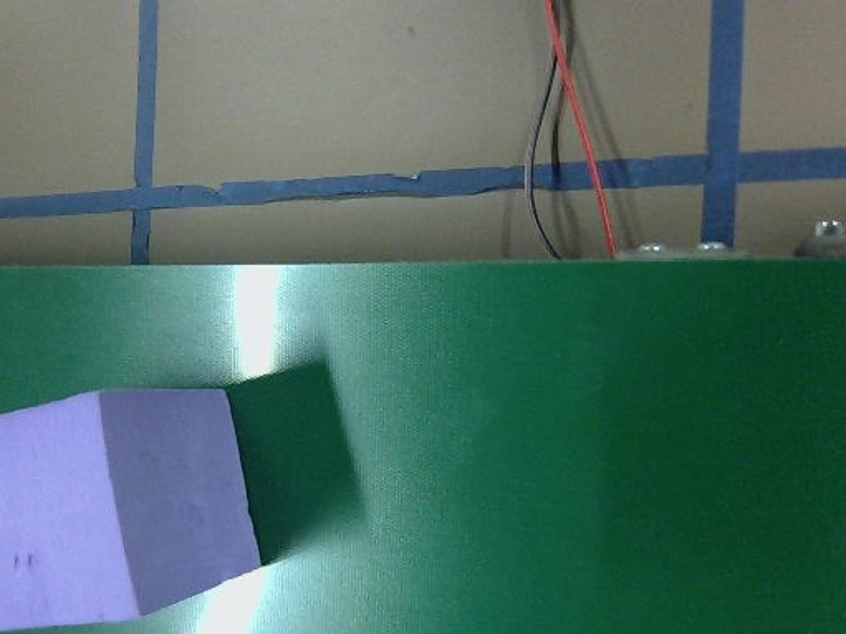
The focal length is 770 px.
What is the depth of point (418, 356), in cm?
22.3
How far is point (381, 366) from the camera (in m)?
0.227
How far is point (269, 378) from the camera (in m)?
0.242
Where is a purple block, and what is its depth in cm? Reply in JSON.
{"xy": [103, 509], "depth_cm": 19.6}
